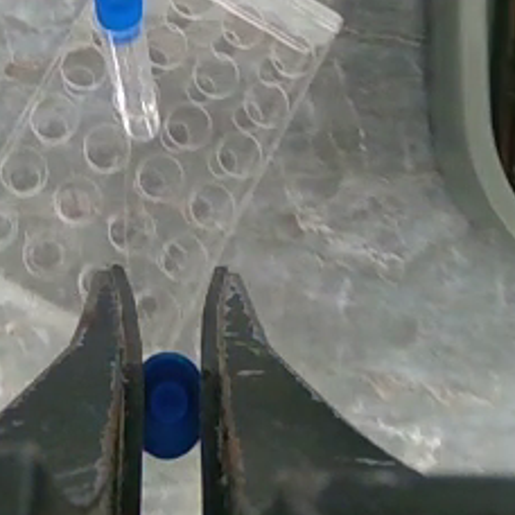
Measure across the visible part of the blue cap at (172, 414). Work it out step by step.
True size ≈ 1.5 cm
Opposite edges: (172, 353), (172, 457)
Apparent size = 457 - 353 = 104 px
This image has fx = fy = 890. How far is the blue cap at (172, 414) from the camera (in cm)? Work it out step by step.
Depth = focal length · true size / apparent size = 890 · 1.5 / 104 = 12.8 cm
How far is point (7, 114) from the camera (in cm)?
30.4
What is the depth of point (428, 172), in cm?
33.1
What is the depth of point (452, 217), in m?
0.332
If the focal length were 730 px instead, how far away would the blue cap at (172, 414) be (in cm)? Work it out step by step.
Depth = focal length · true size / apparent size = 730 · 1.5 / 104 = 10.5 cm
